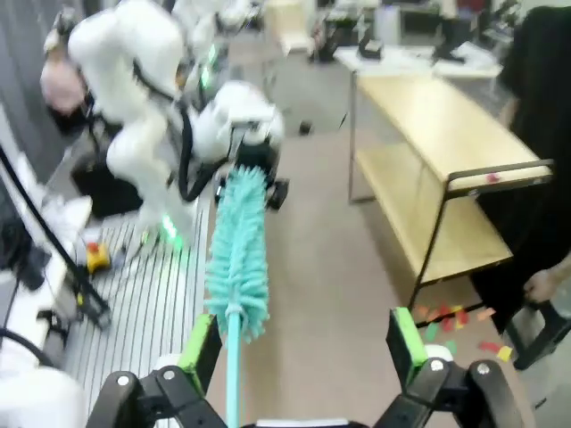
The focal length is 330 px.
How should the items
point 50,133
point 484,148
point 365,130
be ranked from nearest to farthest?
point 484,148 < point 365,130 < point 50,133

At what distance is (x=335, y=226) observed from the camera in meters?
0.788

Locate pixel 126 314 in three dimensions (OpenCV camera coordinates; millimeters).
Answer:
(-433, 265, 853)

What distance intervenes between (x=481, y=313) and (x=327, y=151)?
2.238ft

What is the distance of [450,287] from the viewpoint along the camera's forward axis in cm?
59.6

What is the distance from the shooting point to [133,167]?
84.4 cm

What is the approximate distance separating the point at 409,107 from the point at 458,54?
1655 millimetres

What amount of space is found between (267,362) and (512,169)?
51.8 cm

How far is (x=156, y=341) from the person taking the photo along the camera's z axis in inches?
30.43

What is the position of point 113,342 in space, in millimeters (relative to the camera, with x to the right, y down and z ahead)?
(-445, 330, 780)

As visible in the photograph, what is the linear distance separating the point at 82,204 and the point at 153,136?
0.535 metres

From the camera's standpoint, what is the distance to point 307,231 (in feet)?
2.613

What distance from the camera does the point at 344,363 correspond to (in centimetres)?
54.4

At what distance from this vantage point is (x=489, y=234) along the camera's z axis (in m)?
0.472

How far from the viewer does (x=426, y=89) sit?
0.507m

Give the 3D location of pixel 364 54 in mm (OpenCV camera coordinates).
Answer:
(523, -990, 1695)

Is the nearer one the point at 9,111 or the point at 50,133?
the point at 9,111

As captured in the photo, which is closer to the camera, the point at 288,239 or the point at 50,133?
the point at 288,239

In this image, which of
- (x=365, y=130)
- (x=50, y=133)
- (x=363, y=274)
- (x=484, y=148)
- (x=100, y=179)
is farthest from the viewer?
(x=50, y=133)

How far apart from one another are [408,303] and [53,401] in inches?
24.85

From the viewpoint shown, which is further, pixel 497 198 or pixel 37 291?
pixel 37 291

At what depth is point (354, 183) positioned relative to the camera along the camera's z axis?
883 millimetres

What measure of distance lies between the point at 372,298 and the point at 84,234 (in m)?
0.999
